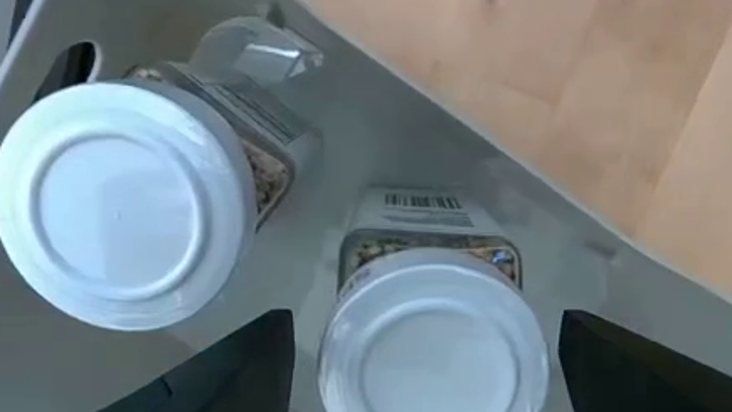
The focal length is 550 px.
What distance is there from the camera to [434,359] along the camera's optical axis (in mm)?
94

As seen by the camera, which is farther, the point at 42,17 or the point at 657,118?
the point at 657,118

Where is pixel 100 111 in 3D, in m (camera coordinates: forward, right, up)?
(0.088, -0.042, 0.015)

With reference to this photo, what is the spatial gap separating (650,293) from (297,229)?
137 millimetres

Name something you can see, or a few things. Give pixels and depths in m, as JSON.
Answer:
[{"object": "upright white-topped jar", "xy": [433, 357], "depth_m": 0.094}]

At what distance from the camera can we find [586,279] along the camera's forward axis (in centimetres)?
20.6

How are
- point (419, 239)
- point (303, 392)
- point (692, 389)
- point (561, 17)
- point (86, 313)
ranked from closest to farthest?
1. point (692, 389)
2. point (86, 313)
3. point (419, 239)
4. point (561, 17)
5. point (303, 392)

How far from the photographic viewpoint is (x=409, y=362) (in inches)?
3.70

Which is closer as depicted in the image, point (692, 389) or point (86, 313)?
point (692, 389)

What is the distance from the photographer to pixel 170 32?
191 mm

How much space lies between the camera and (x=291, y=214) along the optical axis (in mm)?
202

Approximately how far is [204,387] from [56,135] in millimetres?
49

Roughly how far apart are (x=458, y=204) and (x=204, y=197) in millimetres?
94

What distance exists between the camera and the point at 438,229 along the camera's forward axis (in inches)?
4.85

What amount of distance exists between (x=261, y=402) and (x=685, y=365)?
0.063 m

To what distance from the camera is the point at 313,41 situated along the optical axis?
0.630 feet

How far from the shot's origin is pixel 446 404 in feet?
0.312

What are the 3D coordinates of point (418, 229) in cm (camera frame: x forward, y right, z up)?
(12.3, 1.2, -0.5)
